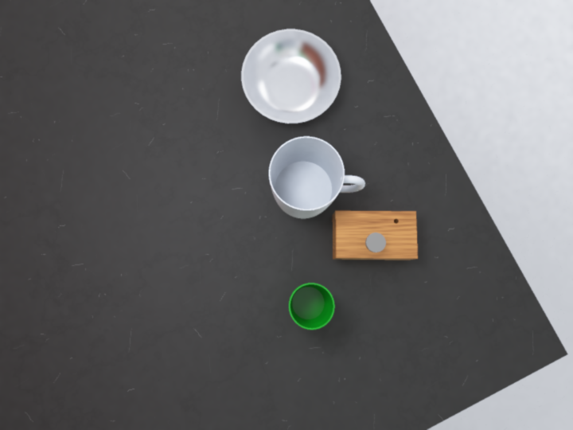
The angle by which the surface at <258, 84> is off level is 39°.
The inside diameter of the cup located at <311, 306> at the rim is 5cm.
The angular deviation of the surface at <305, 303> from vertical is 90°.
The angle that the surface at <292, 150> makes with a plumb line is 2°.
